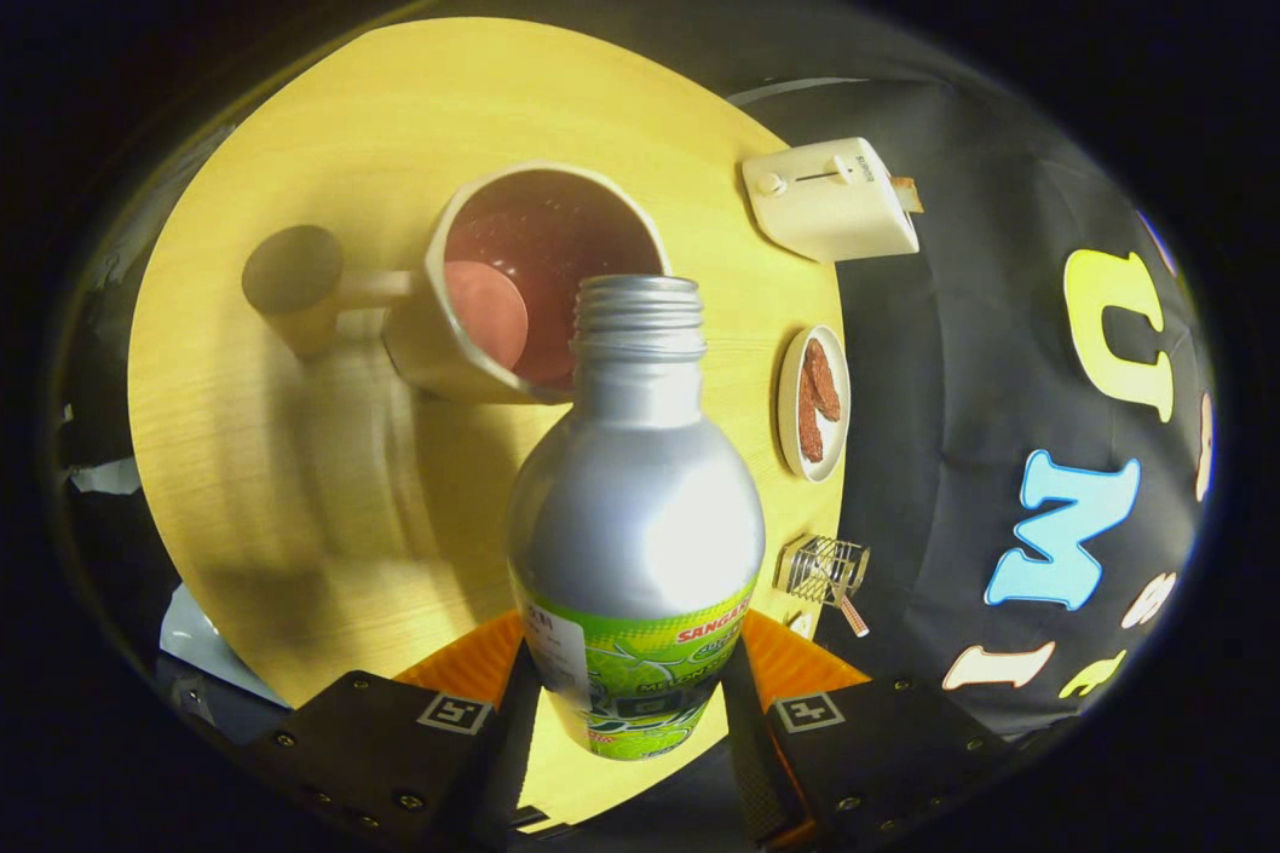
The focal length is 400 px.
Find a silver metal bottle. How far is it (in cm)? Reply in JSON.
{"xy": [636, 508], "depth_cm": 7.4}
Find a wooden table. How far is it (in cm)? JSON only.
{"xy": [307, 508], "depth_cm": 14.6}
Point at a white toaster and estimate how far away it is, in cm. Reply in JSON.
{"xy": [832, 197], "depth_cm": 26.8}
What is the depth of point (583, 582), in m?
0.074
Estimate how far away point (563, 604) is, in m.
0.077
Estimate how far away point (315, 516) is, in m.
0.148
